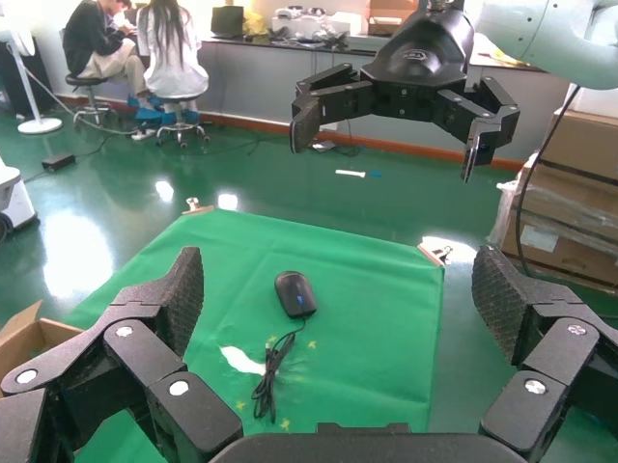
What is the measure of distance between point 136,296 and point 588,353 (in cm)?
12.0

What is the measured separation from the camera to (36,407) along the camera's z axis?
0.083 meters

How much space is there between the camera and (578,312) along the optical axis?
116 millimetres

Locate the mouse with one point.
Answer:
[295, 292]

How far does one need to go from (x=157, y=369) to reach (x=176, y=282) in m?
0.044

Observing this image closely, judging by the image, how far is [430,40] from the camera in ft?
1.070

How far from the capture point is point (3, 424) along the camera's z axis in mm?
79

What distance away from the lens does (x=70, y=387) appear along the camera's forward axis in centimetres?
9.5

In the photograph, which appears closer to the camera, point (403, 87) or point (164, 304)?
point (164, 304)

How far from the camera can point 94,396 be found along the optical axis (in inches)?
3.91

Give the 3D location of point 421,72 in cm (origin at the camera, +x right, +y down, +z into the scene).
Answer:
(8.6, -12.1, 31.7)

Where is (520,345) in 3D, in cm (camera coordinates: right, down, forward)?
(6.4, 3.5, 12.6)

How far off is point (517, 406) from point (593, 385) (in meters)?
0.034

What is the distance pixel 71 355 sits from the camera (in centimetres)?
9.9

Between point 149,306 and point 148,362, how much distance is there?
28 mm

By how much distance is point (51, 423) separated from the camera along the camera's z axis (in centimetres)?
8.7
